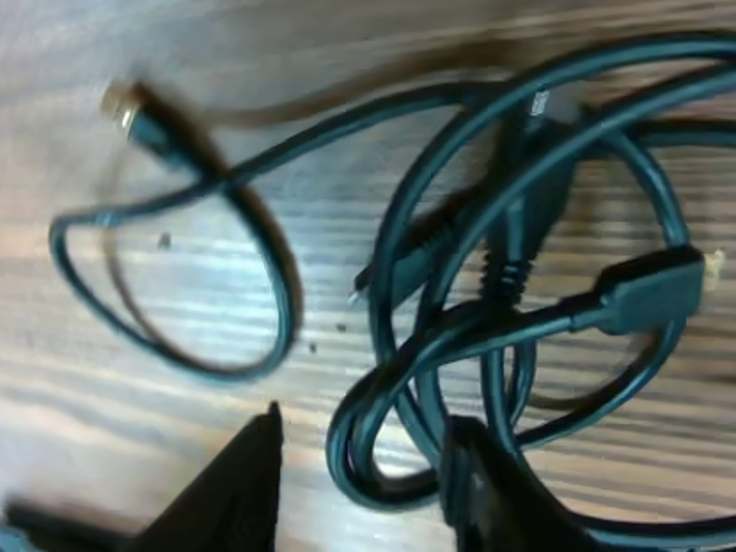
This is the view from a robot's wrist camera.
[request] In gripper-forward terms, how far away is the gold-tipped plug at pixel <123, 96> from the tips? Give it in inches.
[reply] 4.5
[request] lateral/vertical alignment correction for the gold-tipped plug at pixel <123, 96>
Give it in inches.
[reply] 3.1 to the left, 1.3 up
